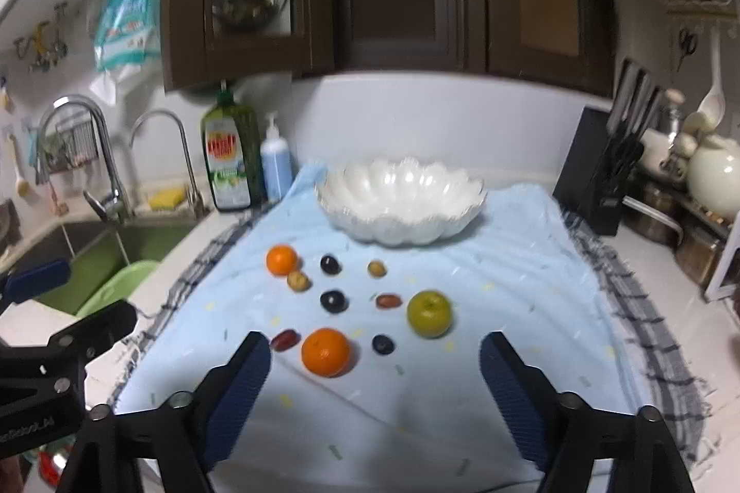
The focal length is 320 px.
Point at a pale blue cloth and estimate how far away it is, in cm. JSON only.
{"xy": [500, 262], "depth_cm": 43.0}
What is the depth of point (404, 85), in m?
0.573
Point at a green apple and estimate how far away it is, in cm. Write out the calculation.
Location: (428, 312)
Edges: (406, 314), (453, 314)
Apparent size = 453 - 406 = 47 px
Physical size ~ 4.7 cm
Distance from the camera = focal length * physical size / apparent size = 320 * 4.7 / 47 = 32.0 cm
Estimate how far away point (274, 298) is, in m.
0.373
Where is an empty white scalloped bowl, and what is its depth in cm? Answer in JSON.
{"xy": [402, 200], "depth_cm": 60.8}
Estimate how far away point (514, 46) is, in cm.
55.8
